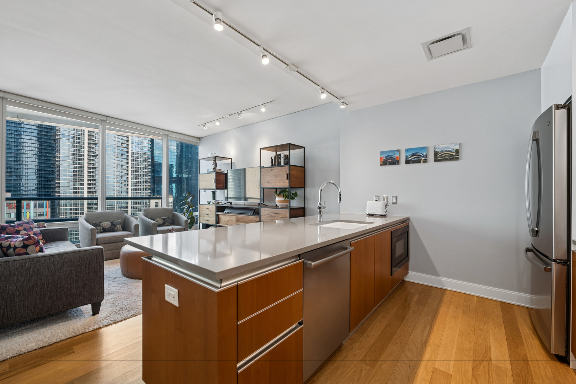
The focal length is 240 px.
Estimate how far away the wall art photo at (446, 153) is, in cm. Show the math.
Edges: (433, 153), (459, 151)
Physical size ≈ 31.3 cm
Size in the image = sqrt((459 - 433)^2 + (153 - 151)^2) = 26 px
Depth = focal length * physical size / size in the image = 240 * 31.3 / 26 = 288.9 cm
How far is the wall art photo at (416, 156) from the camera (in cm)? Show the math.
Edges: (405, 155), (427, 155)
Physical size ≈ 28.7 cm
Size in the image = 427 - 405 = 22 px
Depth = focal length * physical size / size in the image = 240 * 28.7 / 22 = 313.1 cm
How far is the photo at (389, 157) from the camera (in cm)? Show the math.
Edges: (380, 157), (399, 157)
Physical size ≈ 27.5 cm
Size in the image = 399 - 380 = 19 px
Depth = focal length * physical size / size in the image = 240 * 27.5 / 19 = 347.4 cm
